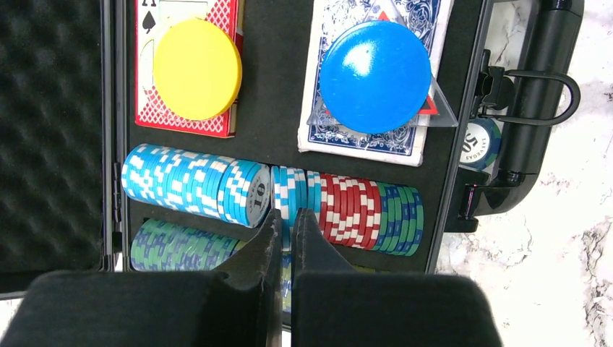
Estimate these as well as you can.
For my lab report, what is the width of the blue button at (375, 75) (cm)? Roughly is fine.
5 centimeters
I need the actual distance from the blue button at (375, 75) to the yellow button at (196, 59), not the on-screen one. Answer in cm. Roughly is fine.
9 centimeters
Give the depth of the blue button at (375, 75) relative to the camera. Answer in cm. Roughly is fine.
14 centimeters
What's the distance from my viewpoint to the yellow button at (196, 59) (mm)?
158 millimeters
